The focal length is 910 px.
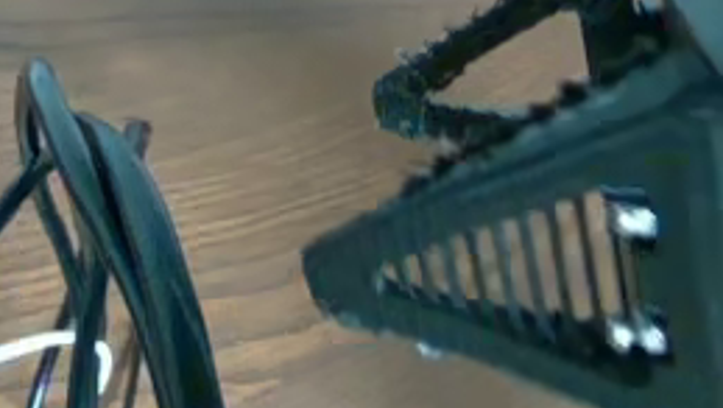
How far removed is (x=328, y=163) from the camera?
53.7 centimetres

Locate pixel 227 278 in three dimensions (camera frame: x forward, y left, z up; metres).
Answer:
(0.466, 0.070, -0.038)

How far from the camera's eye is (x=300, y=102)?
540 millimetres

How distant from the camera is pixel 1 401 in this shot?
37.2cm

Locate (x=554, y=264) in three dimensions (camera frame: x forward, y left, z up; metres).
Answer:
(0.166, -0.032, -0.010)

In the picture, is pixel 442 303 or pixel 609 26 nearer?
pixel 442 303

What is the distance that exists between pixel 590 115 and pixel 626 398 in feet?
0.15

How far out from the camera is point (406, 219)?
0.17 metres

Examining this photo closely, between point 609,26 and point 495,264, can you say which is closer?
point 495,264

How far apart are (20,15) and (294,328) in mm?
216

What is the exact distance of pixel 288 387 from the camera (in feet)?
1.54

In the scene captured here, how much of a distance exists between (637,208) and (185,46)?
38.7 cm

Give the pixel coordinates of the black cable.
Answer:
(143, 278)

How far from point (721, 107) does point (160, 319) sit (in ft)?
0.30

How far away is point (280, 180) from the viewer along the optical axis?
20.09 inches

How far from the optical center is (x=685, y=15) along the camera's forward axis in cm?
16.3

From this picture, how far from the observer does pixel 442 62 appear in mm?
255
